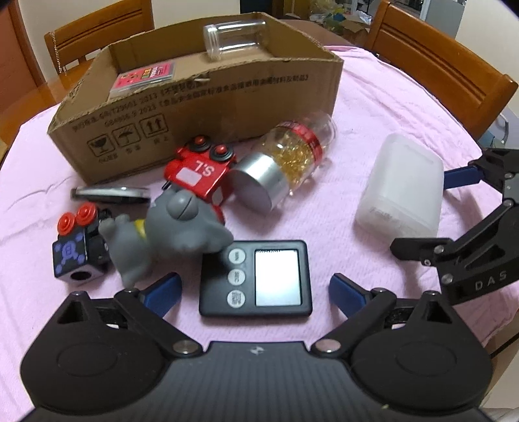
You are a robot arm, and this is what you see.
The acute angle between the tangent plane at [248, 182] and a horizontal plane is 87 deg.
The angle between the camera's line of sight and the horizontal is 59 deg.
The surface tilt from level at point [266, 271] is 3 deg.
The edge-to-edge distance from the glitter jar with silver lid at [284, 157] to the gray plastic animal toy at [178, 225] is 28 mm.
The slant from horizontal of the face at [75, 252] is 2 deg.
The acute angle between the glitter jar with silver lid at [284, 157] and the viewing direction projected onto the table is 39 deg.
